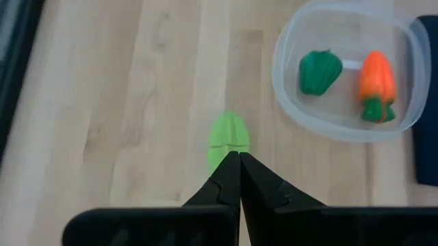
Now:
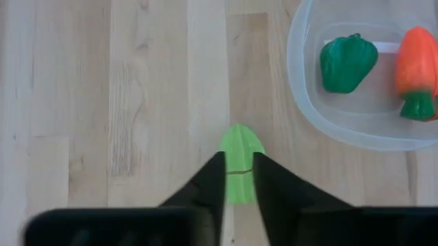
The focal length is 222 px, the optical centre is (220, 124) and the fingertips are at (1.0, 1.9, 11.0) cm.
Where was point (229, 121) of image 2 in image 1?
[223, 110]
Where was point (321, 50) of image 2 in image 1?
[300, 60]
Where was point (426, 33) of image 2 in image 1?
[381, 56]
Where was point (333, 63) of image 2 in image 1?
[307, 69]
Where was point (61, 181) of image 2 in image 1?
[79, 145]
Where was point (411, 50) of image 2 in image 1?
[370, 67]
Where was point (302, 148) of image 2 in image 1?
[280, 137]
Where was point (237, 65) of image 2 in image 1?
[235, 67]
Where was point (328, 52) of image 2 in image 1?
[303, 60]
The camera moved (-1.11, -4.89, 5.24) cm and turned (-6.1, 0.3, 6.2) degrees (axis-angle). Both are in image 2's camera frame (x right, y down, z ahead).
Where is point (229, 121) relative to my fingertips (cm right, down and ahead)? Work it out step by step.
In image 1: (223, 110)
Lens distortion: small
Corrected for the turn = (223, 110) rotated by (6.1, -0.3, -6.2) degrees = (219, 86)
Disparity in y = 86 − 121 = -35 px
Pixels from centre = 86 − 124 = -38 px
Depth = (focal length × move down − pixels from centre × move ahead) ÷ disparity = (222 × (-4.89) − (-38) × 5.24) ÷ (-35) = (-1085.58 − (-199.12)) ÷ (-35) = -886.46 ÷ (-35) = 25.3 cm
Right of the camera = (x − centre x) × depth ÷ focal length = (229 − 220) × 25.3 ÷ 222 = 1.0 cm
Down from the camera = (y − centre y) × depth ÷ focal length = (121 − 124) × 25.3 ÷ 222 = -0.3 cm
Offset = (right, down, depth) − fingertips = (1.0, -0.3, 25.3) − (1.0, 1.9, 11.0) = (0.0, -2.2, 14.3) cm
If I closed now, would that point be between the fingertips? no
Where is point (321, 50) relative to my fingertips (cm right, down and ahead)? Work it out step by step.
In image 1: (300, 60)
Lens distortion: small
Corrected for the turn = (300, 60) rotated by (6.1, -0.3, -6.2) degrees = (293, 25)
Disparity in x = 293 − 321 = -28 px
Pixels from centre = 293 − 220 = 73 px
Depth = (focal length × move right − pixels from centre × move ahead) ÷ disparity = (222 × (-1.11) − 73 × 5.24) ÷ (-28) = (-246.42 − 382.52) ÷ (-28) = -628.94 ÷ (-28) = 22.5 cm
Right of the camera = (x − centre x) × depth ÷ focal length = (321 − 220) × 22.5 ÷ 222 = 10.2 cm
Down from the camera = (y − centre y) × depth ÷ focal length = (50 − 124) × 22.5 ÷ 222 = -7.5 cm
Offset = (right, down, depth) − fingertips = (10.2, -7.5, 22.5) − (1.0, 1.9, 11.0) = (9.2, -9.4, 11.5) cm
If I closed now, would that point be between the fingertips? no
